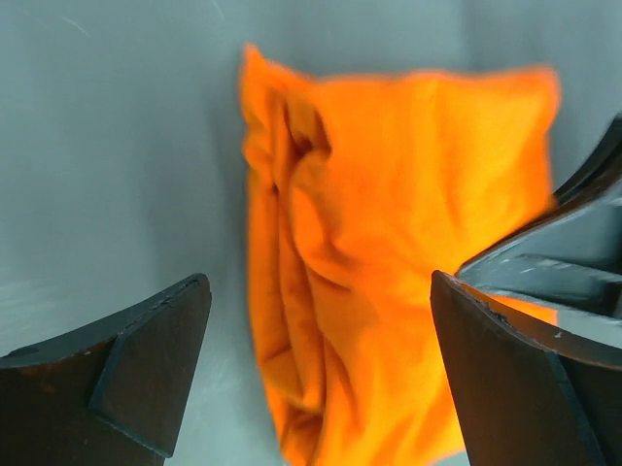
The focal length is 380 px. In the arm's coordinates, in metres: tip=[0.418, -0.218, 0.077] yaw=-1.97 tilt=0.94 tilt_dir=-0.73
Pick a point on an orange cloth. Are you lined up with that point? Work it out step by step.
Orange cloth: at (385, 179)
Going straight down, the gripper lands at: (285, 272)
Error right in the picture ≈ 0.039 m
Error up in the picture ≈ 0.045 m
Picture right, in the arm's axes = (cos(yaw), sin(yaw)) = (cos(-1.97), sin(-1.97)) = (-0.389, -0.921)
Picture up, in the arm's axes = (-sin(yaw), cos(yaw)) = (0.921, -0.389)
Move = error right · picture right + error up · picture up = 0.039 · (-0.389, -0.921) + 0.045 · (0.921, -0.389) = (0.026, -0.053) m
Target = tip + move = (0.418, -0.218) + (0.026, -0.053) = (0.444, -0.271) m
Length of the move = √(0.026² + (-0.053)²) = 0.059 m
Lined up (within 0.02 m)? 0.059 ≥ 0.02, so no
